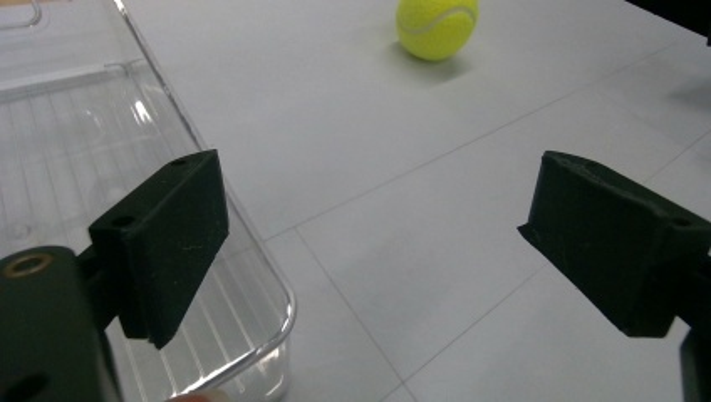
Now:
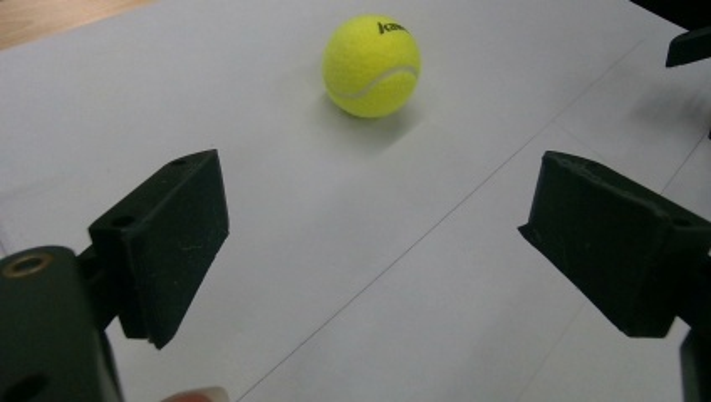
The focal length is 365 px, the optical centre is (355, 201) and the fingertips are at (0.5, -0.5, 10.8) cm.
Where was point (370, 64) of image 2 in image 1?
[438, 2]
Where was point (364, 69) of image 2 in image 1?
[433, 5]
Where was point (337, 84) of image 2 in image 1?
[409, 21]
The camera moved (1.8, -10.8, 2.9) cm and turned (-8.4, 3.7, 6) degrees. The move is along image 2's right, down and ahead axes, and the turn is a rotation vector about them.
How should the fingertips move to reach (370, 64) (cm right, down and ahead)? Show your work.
Match in image 1: (438, 2)
Lens distortion: small
Corrected for the turn = (438, 2) rotated by (8.4, -3.7, -6) degrees = (395, -78)
Disparity in y = -78 - 64 = -142 px
Pixels from centre = -78 - 201 = -279 px
Depth = (focal length * move down - pixels from centre * move ahead) / disparity = (365 * (-10.8) - (-279) * 2.9) / (-142) = (-3942 - (-809.1)) / (-142) = -3132.9 / (-142) = 22.1 cm
Right of the camera = (x - centre x) * depth / focal length = (370 - 355) * 22.1 / 365 = 0.9 cm
Down from the camera = (y - centre y) * depth / focal length = (64 - 201) * 22.1 / 365 = -8.3 cm
Offset = (right, down, depth) - fingertips = (0.9, -8.3, 22.1) - (0.5, -0.5, 10.8) = (0.4, -7.8, 11.3) cm
Would the fingertips close on that exact spot? no
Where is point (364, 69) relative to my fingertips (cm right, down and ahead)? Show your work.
Match in image 1: (433, 5)
Lens distortion: small
Corrected for the turn = (433, 5) rotated by (8.4, -3.7, -6) degrees = (390, -75)
Disparity in y = -75 - 69 = -144 px
Pixels from centre = -75 - 201 = -276 px
Depth = (focal length * move down - pixels from centre * move ahead) / disparity = (365 * (-10.8) - (-276) * 2.9) / (-144) = (-3942 - (-800.4)) / (-144) = -3141.6 / (-144) = 21.8 cm
Right of the camera = (x - centre x) * depth / focal length = (364 - 355) * 21.8 / 365 = 0.5 cm
Down from the camera = (y - centre y) * depth / focal length = (69 - 201) * 21.8 / 365 = -7.9 cm
Offset = (right, down, depth) - fingertips = (0.5, -7.9, 21.8) - (0.5, -0.5, 10.8) = (0.0, -7.4, 11.0) cm
Would the fingertips close on that exact spot? no
